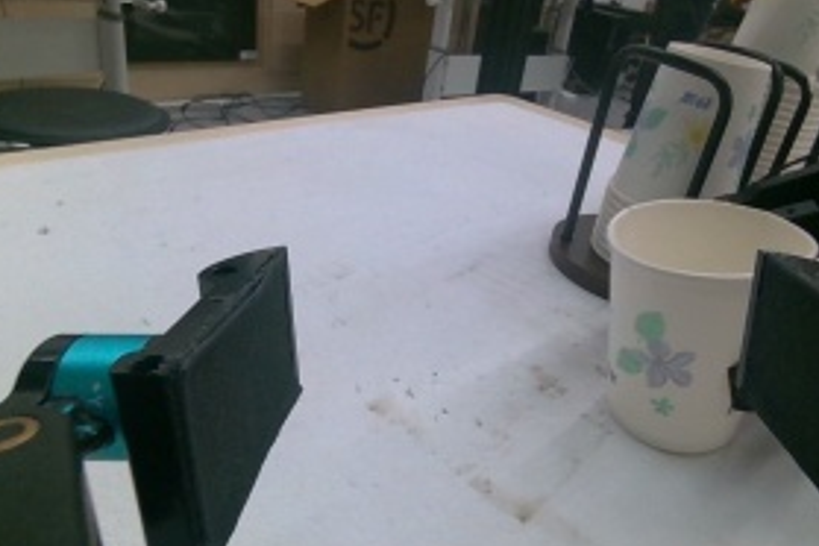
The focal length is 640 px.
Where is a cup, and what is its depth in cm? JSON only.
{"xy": [688, 245], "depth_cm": 26.3}
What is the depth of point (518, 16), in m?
1.566
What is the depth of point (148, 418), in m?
0.069
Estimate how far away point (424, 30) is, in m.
2.827
